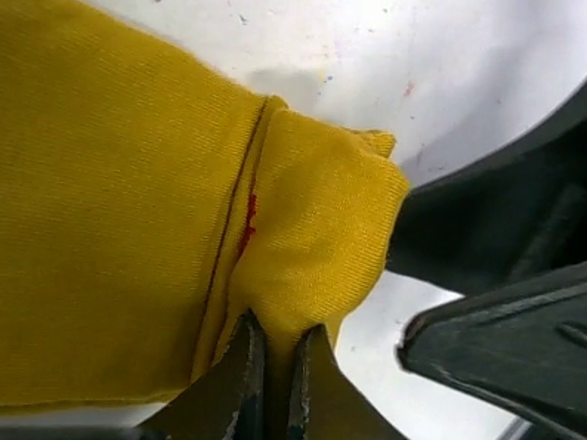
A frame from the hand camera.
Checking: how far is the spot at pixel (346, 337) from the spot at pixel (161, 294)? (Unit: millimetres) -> Close to 93 mm.
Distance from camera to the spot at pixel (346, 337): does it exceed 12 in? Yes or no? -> no
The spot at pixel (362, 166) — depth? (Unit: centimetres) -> The camera is 13.9 cm from the spot at pixel (362, 166).
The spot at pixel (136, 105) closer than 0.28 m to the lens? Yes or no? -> yes
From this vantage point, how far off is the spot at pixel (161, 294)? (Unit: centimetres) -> 14.0 cm from the camera.
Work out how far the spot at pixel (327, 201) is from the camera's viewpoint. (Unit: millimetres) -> Roughly 138 mm from the viewpoint.
